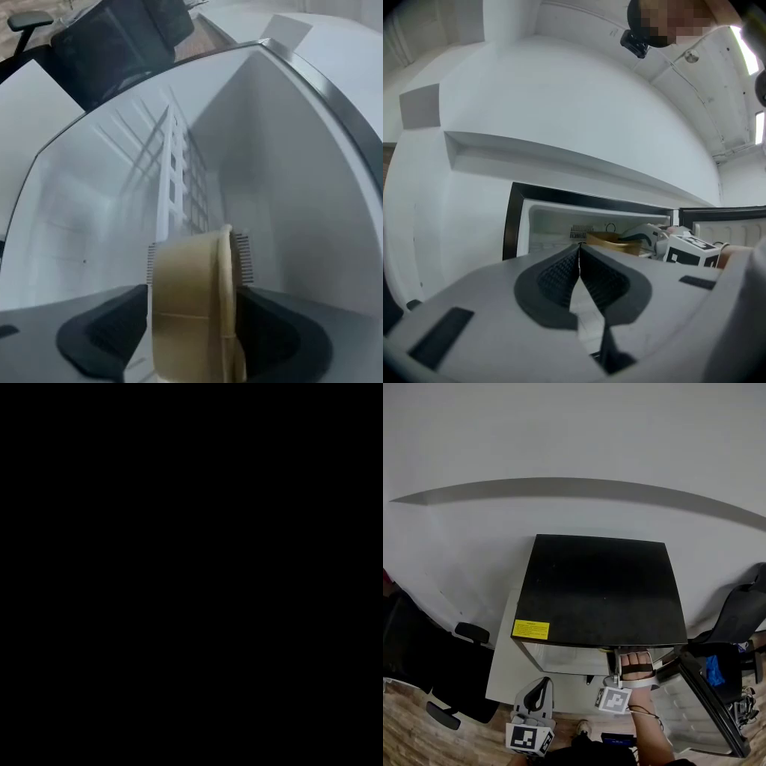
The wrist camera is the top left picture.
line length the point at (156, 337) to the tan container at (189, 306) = 1.2 inches
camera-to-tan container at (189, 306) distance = 2.8 inches
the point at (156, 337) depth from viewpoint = 2.7 inches
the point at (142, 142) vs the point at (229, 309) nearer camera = The point at (229, 309)
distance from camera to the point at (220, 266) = 3.0 inches
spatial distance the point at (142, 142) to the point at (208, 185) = 5.6 inches
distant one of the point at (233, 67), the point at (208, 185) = The point at (208, 185)
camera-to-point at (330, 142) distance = 2.7 inches
